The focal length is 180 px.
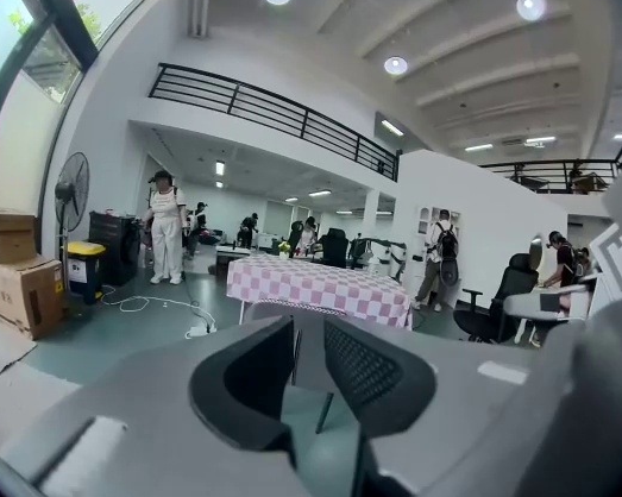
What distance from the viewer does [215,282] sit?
276.1 centimetres

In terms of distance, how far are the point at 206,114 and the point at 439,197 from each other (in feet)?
16.315

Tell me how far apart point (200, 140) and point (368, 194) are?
4.271m

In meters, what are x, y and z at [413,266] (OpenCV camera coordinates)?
(2.050, 0.399, 3.326)

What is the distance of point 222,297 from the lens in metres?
2.256

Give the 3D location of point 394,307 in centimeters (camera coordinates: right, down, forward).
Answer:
(50.0, 36.3, 101.2)

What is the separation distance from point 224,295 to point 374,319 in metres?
2.072

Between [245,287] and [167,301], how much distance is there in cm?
136.5

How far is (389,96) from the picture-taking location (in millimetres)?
4080

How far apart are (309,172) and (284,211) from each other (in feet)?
8.816

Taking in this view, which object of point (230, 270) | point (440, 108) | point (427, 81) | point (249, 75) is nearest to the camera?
point (230, 270)

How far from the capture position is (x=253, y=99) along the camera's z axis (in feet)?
8.972

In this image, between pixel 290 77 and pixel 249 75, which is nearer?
pixel 249 75

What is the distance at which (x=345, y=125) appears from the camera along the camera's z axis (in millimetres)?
3823

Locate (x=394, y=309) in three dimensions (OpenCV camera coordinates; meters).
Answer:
(0.502, 0.378, 1.013)

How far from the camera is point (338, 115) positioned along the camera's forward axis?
3.681 meters

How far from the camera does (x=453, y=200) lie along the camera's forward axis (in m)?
3.189

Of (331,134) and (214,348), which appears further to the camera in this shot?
(331,134)

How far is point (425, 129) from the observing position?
16.310ft

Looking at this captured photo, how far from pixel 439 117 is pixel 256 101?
6231 millimetres

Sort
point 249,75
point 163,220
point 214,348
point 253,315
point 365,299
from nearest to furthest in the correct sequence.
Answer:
point 214,348
point 253,315
point 365,299
point 163,220
point 249,75

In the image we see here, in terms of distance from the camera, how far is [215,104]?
8.030ft

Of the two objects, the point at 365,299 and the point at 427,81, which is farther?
the point at 427,81
